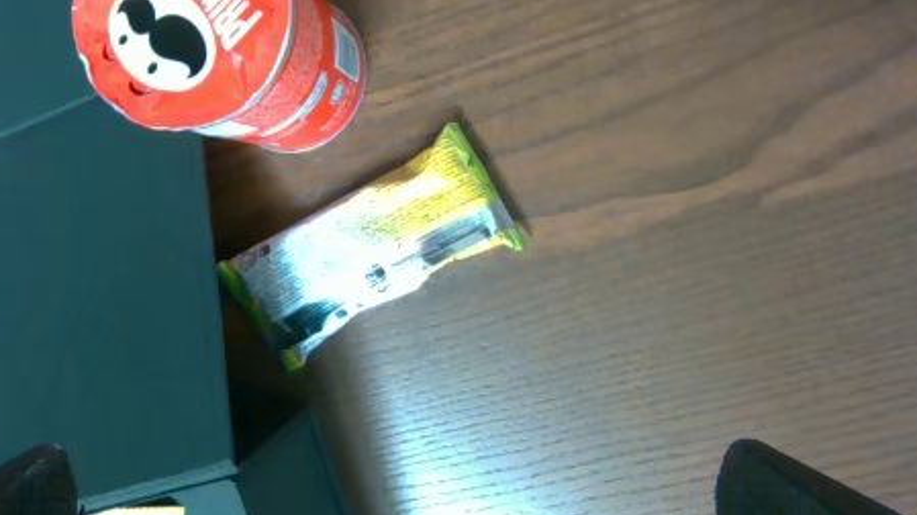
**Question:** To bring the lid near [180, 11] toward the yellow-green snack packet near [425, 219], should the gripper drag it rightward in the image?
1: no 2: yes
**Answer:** 2: yes

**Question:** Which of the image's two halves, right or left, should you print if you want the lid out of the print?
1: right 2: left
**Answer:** 1: right

